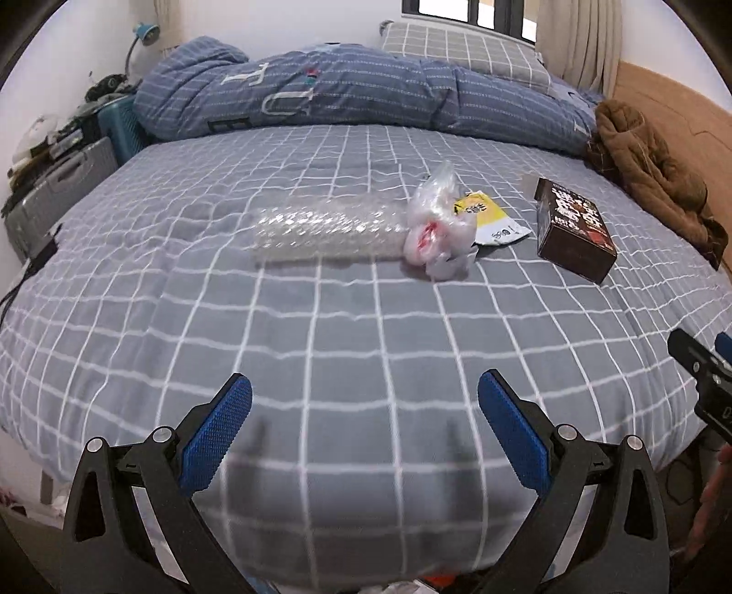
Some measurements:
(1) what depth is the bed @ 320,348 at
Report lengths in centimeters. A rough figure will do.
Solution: Approximately 18cm.
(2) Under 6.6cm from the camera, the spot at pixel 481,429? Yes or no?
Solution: No
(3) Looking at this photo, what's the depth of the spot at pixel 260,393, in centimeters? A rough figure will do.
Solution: 15cm or so.
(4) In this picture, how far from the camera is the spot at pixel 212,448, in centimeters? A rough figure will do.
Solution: Approximately 7cm.
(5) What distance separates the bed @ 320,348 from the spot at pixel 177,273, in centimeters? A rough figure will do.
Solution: 16cm or so.
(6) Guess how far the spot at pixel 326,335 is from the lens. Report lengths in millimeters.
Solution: Roughly 189mm.
